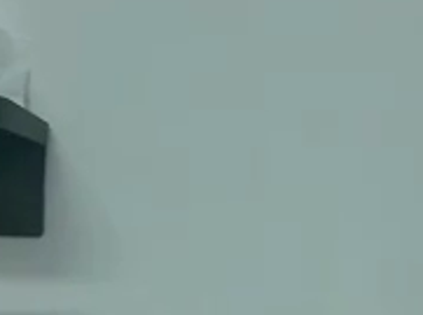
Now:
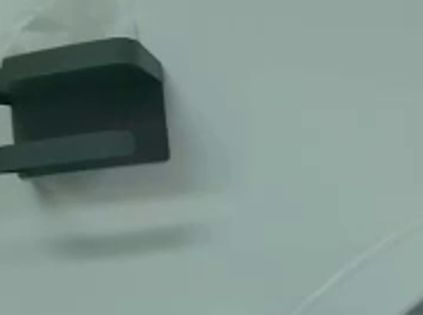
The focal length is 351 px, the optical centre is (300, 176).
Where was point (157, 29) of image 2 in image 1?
[50, 82]
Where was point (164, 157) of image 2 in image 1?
[37, 232]
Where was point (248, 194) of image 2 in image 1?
[128, 285]
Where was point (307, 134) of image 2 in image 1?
[202, 222]
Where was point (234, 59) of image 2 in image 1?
[129, 129]
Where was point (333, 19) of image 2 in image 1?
[245, 97]
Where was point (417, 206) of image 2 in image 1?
[322, 308]
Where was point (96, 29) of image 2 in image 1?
out of view
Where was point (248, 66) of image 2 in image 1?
[144, 139]
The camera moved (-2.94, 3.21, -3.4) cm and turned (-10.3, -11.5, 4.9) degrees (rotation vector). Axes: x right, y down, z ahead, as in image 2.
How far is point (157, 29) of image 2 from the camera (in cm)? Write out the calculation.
Match in image 1: (50, 82)
Lens distortion: too large to triangulate
Depth: about 31.9 cm
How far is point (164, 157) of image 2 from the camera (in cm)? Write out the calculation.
Match in image 1: (37, 232)
Lens distortion: too large to triangulate
Depth: about 33.0 cm
